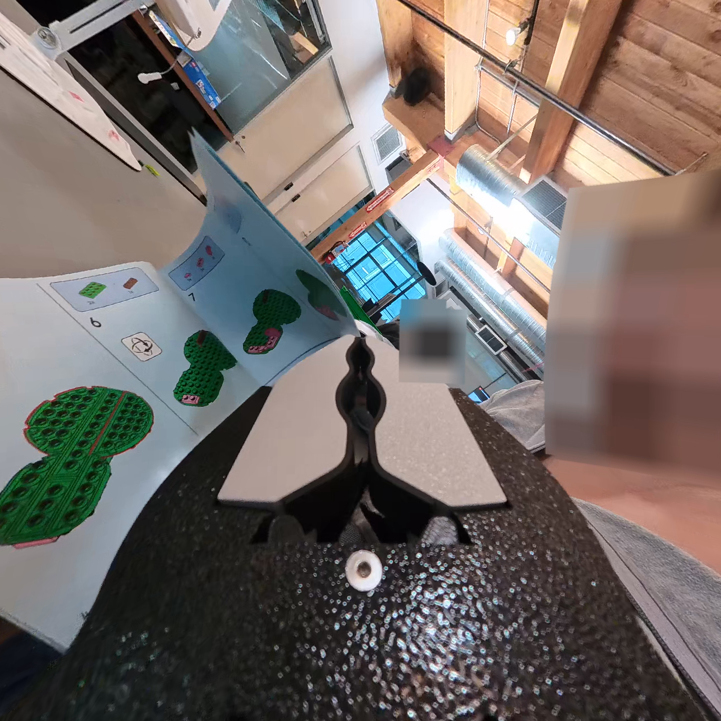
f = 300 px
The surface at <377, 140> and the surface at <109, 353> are 578.8 cm apart.
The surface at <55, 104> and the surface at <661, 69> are 341.0 cm apart.
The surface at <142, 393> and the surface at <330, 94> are 512.6 cm apart.
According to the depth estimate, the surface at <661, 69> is 206.0 cm from the camera.
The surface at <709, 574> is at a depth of 18.6 cm.
